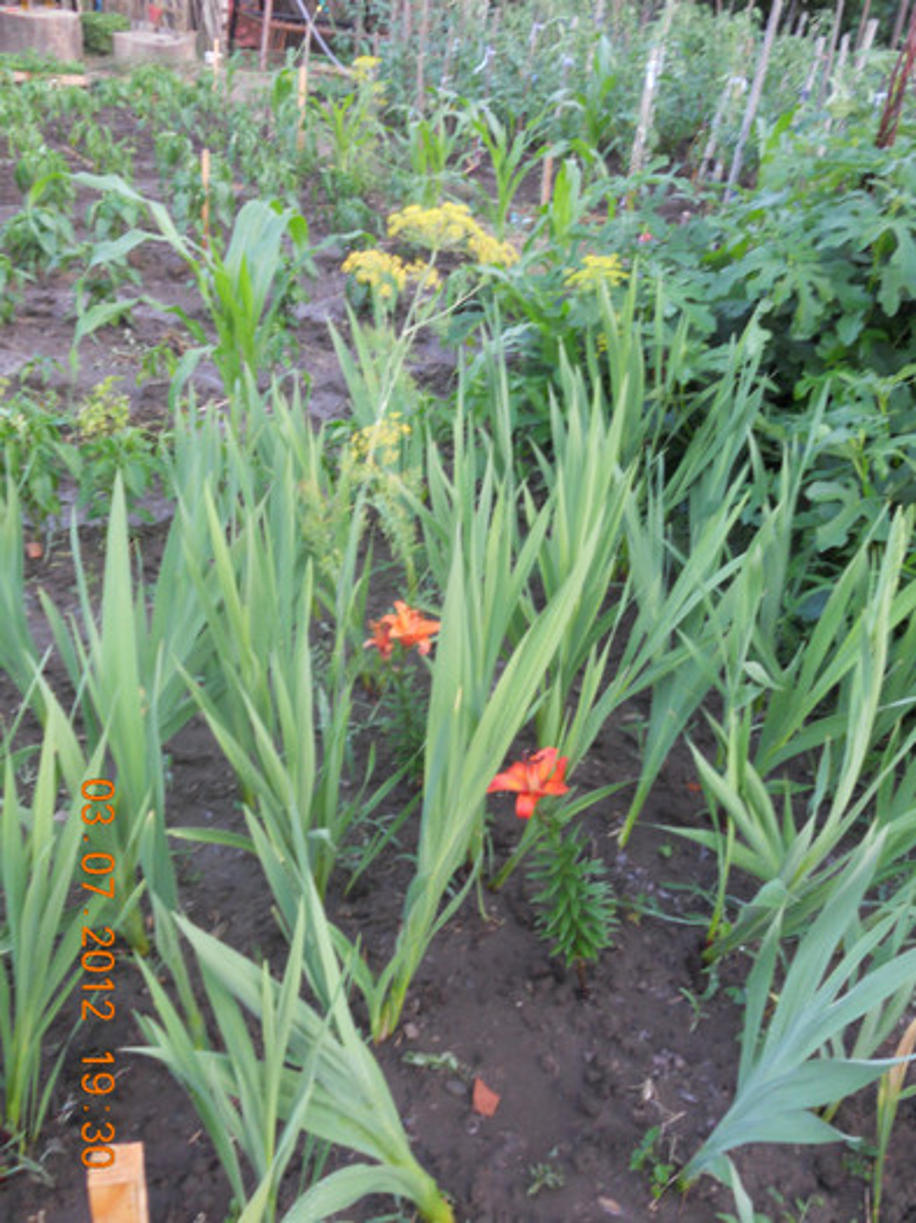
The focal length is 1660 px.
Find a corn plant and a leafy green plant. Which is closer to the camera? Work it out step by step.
Corn plant: at (220, 280), depth ≈ 347.2 cm
Leafy green plant: at (134, 695), depth ≈ 231.9 cm
Depths: 231.9 < 347.2
Closer to the camera: leafy green plant
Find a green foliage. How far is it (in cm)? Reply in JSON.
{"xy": [572, 898], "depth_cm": 248.3}
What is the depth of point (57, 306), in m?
4.82
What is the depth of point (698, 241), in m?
3.77
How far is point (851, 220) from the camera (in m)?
3.25
